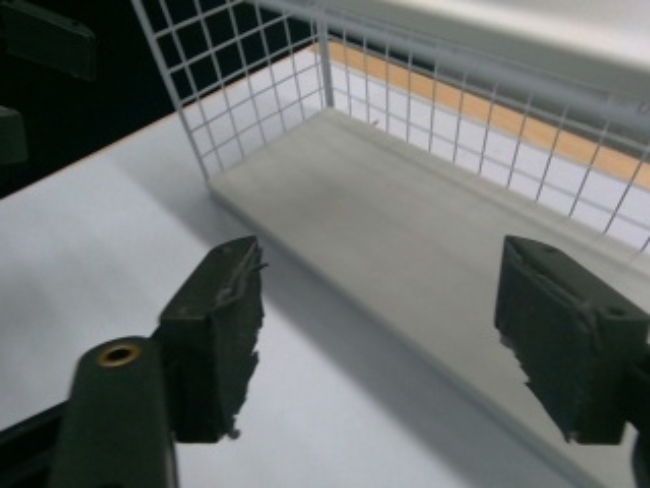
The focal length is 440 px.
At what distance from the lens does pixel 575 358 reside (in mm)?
70

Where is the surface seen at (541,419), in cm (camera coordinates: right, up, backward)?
(11.3, -9.2, -22.4)

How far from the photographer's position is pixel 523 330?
85 mm

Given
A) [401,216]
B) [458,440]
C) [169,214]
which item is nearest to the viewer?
[458,440]

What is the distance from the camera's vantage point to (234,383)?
0.074 metres

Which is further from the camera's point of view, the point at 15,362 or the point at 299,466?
the point at 15,362

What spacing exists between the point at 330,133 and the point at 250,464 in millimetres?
291

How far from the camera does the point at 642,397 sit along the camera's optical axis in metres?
0.063

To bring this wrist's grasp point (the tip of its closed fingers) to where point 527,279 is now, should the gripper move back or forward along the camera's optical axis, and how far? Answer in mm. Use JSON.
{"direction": "back", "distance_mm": 29}

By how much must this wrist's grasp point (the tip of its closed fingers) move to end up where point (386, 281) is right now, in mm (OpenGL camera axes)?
(29, -19, -184)

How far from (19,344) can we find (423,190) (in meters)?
0.320

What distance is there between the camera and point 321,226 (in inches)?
13.33

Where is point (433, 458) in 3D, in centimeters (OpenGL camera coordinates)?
(5.9, -11.5, -23.4)

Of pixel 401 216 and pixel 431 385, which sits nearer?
pixel 431 385

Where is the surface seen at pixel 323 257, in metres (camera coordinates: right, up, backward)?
(0.000, -0.009, -0.319)

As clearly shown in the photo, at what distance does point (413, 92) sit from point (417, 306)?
286 mm

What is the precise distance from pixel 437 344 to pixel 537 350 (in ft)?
0.611

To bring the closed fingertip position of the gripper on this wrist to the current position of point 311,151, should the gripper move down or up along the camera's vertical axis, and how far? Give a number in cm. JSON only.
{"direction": "up", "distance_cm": 9.1}

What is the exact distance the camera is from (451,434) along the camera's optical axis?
241 millimetres

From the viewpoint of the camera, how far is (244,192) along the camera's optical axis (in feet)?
1.242

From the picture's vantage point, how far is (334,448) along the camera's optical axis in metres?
0.246

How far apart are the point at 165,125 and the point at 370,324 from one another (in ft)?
1.116

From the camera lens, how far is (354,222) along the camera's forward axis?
337 mm

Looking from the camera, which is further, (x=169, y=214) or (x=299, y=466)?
(x=169, y=214)

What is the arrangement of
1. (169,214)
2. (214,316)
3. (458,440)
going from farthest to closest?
1. (169,214)
2. (458,440)
3. (214,316)

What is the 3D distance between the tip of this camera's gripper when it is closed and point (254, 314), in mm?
38

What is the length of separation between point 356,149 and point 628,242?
8.93 inches
